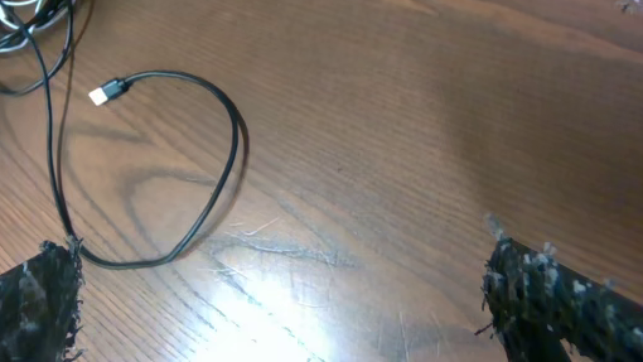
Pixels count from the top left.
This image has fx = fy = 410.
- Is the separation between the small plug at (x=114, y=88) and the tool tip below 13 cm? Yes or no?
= no
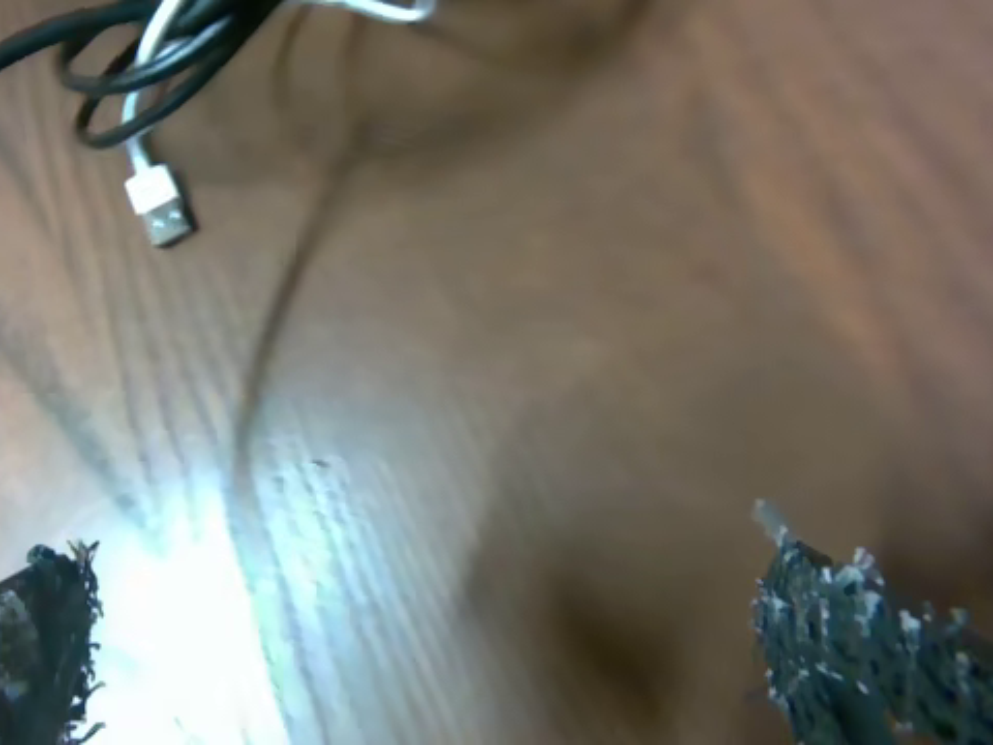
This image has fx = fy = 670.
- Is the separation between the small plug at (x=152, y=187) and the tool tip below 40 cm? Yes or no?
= yes
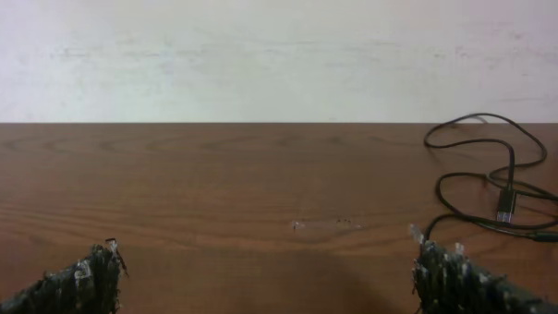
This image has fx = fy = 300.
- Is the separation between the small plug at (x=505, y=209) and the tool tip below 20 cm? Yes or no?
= no
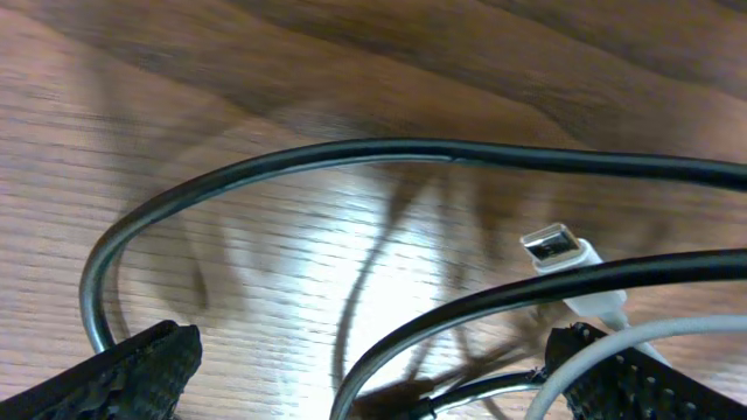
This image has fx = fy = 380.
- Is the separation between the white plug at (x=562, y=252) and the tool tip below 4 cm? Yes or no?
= no
